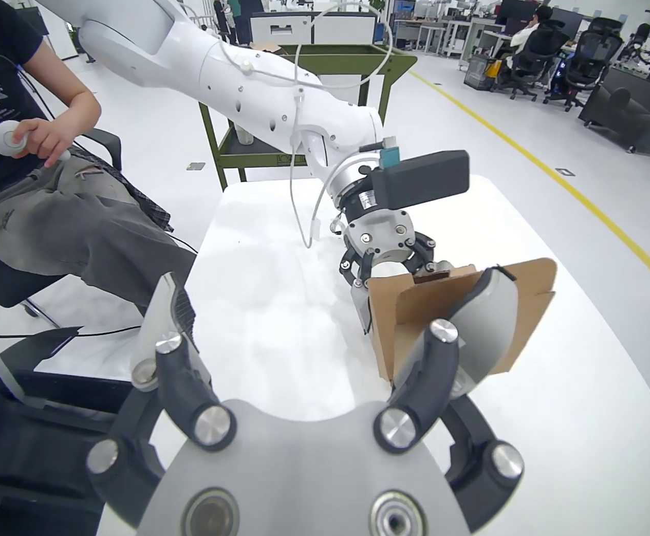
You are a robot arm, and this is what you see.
> Camera-to-surface at (218, 163) range?
It's about 911 millimetres away.
> Between the surface at (173, 125) and the surface at (365, 390), what's closest to the camera?
The surface at (365, 390), by the look of it.
> What distance separates the surface at (507, 291) from the camera?
About 86 millimetres from the camera.
